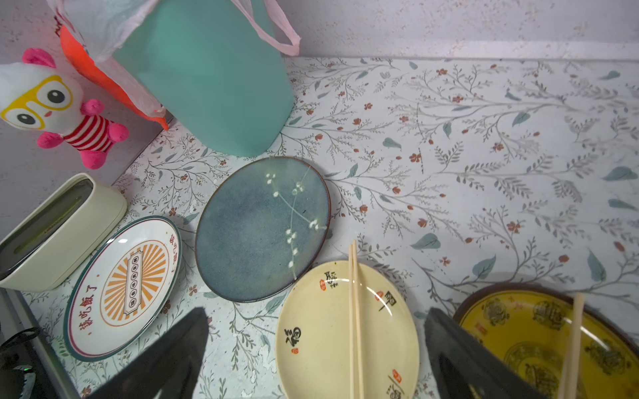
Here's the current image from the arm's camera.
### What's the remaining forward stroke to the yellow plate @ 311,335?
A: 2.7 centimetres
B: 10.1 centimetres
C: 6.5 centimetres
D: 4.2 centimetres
B

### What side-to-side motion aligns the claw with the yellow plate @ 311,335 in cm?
Left by 0.8 centimetres.

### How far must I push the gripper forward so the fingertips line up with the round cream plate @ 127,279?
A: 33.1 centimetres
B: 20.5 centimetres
B

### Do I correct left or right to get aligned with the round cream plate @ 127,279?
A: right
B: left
B

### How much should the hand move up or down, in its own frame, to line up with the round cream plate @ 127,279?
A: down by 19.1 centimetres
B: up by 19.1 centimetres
A

